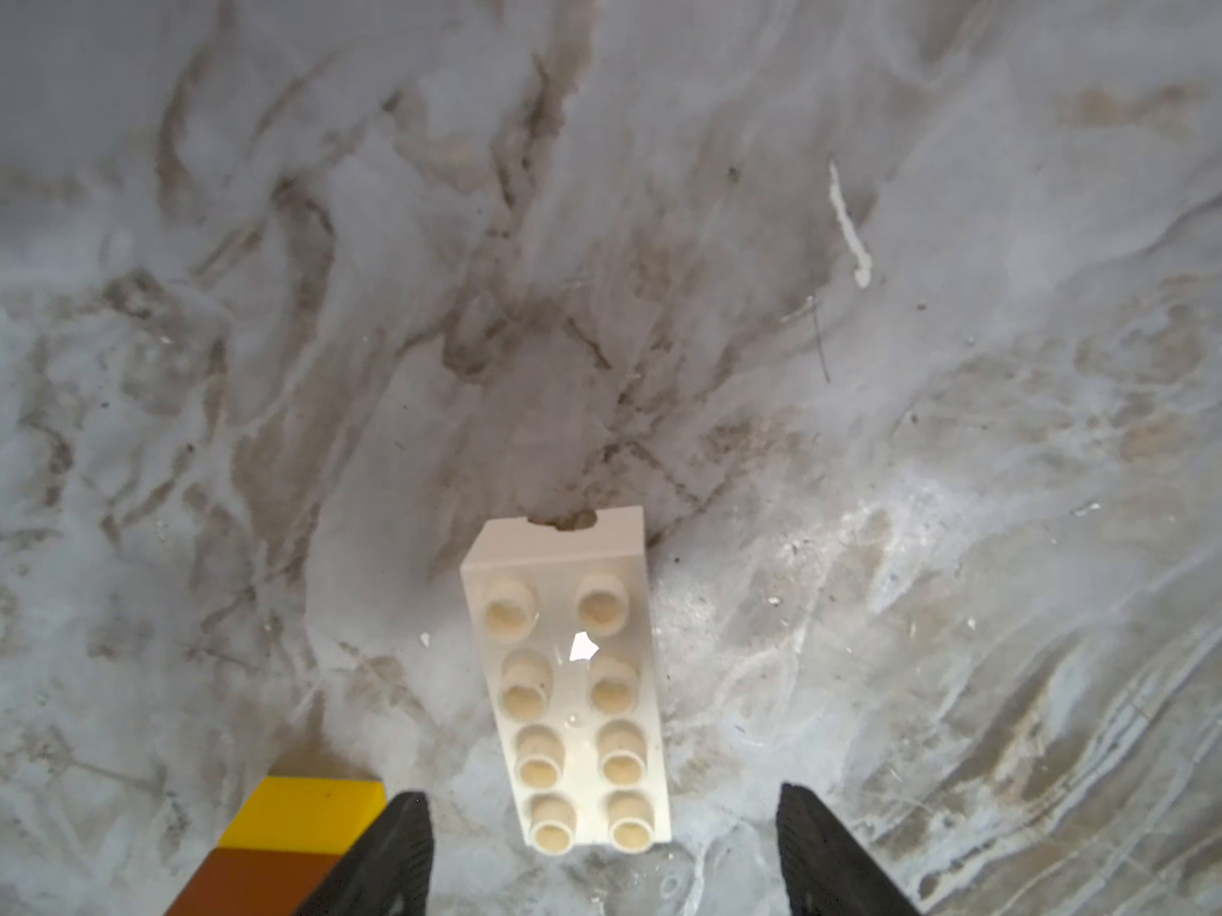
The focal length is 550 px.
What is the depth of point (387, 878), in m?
0.077
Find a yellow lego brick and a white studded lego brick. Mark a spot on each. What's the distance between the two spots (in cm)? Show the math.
Yellow lego brick: at (297, 814), depth ≈ 13.1 cm
White studded lego brick: at (558, 587), depth ≈ 9.4 cm
Gap across the image ≈ 8.6 cm
Depth gap = 13.1 - 9.4 = 3.7 cm
Distance = √(gap across the image² + depth gap²) = √(8.6² + 3.7²) = 9.4 cm
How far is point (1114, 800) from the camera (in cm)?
12.7
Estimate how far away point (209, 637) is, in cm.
12.7
